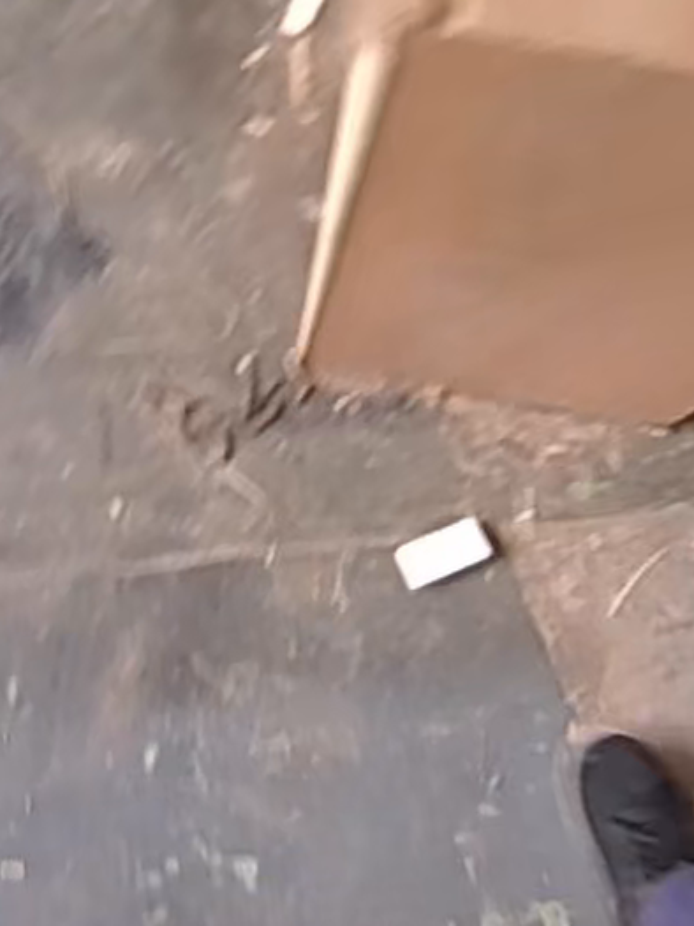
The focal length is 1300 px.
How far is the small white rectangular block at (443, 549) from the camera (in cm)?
128.5
